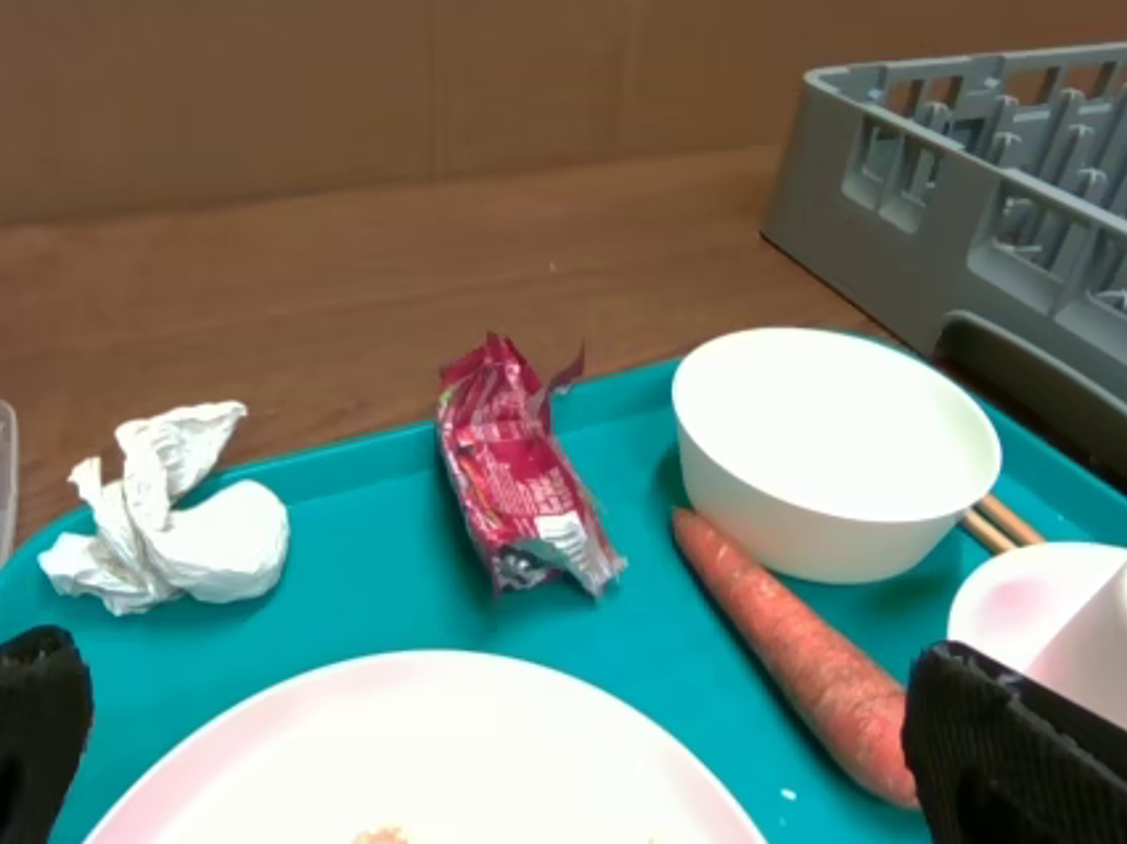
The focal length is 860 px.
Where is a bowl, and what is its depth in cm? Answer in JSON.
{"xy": [842, 451], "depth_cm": 34.9}
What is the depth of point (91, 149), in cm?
55.1
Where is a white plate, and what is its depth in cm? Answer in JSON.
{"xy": [459, 747], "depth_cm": 25.0}
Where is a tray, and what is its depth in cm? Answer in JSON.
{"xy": [382, 591], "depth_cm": 31.1}
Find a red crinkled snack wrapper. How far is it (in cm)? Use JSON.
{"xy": [530, 511], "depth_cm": 33.2}
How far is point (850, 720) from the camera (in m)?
0.243
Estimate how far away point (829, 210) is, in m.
0.507
